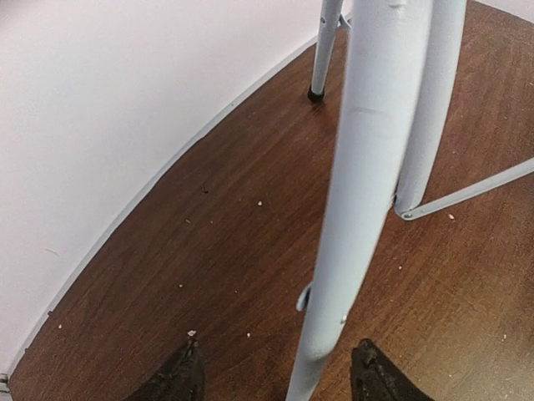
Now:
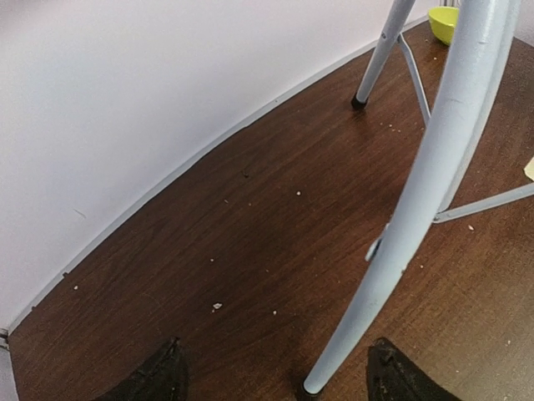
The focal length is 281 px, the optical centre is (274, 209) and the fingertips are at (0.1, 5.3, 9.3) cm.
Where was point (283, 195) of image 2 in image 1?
[244, 208]
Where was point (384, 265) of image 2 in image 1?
[317, 320]
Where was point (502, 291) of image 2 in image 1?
[493, 283]
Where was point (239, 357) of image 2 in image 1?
[220, 383]
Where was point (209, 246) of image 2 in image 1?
[177, 271]
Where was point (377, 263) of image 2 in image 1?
[308, 315]
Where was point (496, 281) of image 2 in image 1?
[484, 273]
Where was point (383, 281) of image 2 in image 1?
[321, 336]
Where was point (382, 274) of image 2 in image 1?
[318, 329]
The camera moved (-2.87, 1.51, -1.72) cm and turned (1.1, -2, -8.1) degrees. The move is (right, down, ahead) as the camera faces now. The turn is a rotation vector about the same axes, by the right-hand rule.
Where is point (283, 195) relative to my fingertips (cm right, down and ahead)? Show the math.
Same point in image 1: (244, 208)
Lens distortion: small
With the camera's turn undone = (244, 208) rotated by (-1.1, 2, 8.1) degrees = (254, 210)
Shift in x = 254 − 283 = -29 px
Pixels from centre = 254 − 274 = -20 px
Depth = (focal length × move right − pixels from centre × move ahead) ÷ shift = (281 × (-2.87) − (-20) × (-1.72)) ÷ (-29) = (-806.47 − 34.4) ÷ (-29) = -840.87 ÷ (-29) = 29.0 cm
Right of the camera = (x − centre x) × depth ÷ focal length = (283 − 274) × 29.0 ÷ 281 = 0.9 cm
Down from the camera = (y − centre y) × depth ÷ focal length = (195 − 209) × 29.0 ÷ 281 = -1.4 cm
From the fingertips = (right, down, depth) − fingertips = (0.9, -1.4, 29.0) − (0.1, 5.3, 9.3) = (0.8, -6.7, 19.7) cm
Is that point where the fingertips would close? no
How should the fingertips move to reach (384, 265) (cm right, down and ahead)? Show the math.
Same point in image 1: (317, 320)
Lens distortion: too large to triangulate
Depth by eye ≈ 9.2 cm
Right of the camera ≈ 3.8 cm
Down from the camera ≈ 1.9 cm
From the fingertips = (right, down, depth) − fingertips = (3.8, 1.9, 9.2) − (0.1, 5.3, 9.3) = (3.7, -3.4, -0.1) cm
Is that point where the fingertips would close? no
